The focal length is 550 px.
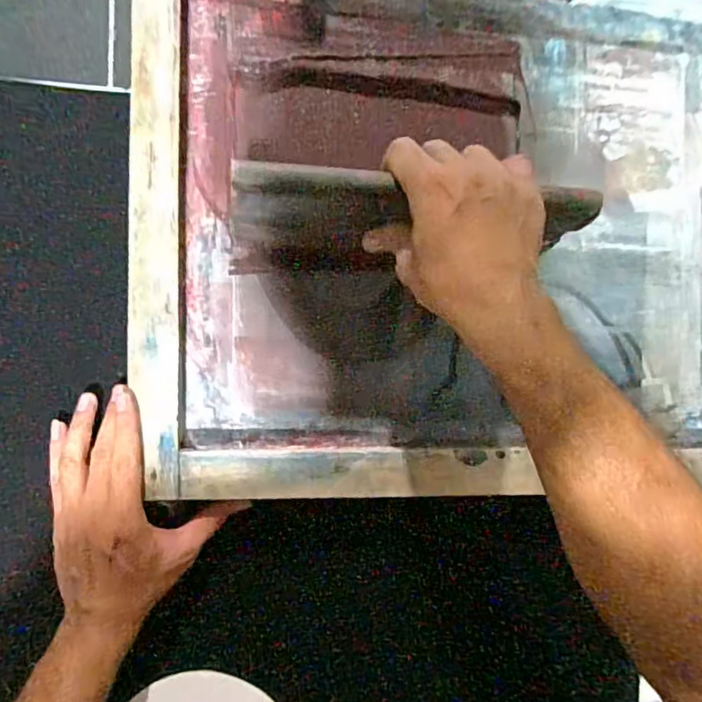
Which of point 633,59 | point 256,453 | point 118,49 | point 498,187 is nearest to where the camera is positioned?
point 498,187

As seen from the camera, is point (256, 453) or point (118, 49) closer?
point (256, 453)

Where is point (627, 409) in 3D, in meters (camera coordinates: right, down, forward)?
(0.147, 0.034, 0.309)

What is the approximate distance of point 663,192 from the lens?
1.810 ft

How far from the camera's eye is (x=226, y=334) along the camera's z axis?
437 millimetres

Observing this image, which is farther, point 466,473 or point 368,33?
point 368,33

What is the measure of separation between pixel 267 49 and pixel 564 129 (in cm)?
26.9

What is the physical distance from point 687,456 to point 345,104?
1.402ft

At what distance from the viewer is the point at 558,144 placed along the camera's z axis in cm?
52.7

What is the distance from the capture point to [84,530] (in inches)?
13.95

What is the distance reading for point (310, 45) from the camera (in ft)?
1.583

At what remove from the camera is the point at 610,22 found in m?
0.550

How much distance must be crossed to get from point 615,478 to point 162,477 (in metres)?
0.291

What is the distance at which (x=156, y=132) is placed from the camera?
40.8 cm

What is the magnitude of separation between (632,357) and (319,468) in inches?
12.32

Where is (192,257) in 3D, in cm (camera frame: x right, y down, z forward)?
(-13.0, -7.2, 43.8)

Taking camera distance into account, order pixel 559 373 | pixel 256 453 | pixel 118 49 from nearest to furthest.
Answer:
pixel 559 373 < pixel 256 453 < pixel 118 49

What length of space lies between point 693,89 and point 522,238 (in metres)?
0.355

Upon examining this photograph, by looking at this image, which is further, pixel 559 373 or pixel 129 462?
pixel 129 462

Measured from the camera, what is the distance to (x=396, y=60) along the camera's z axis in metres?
0.501

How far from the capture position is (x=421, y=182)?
0.344 meters

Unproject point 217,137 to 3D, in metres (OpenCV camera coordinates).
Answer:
(-0.112, -0.169, 0.453)

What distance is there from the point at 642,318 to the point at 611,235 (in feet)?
0.266
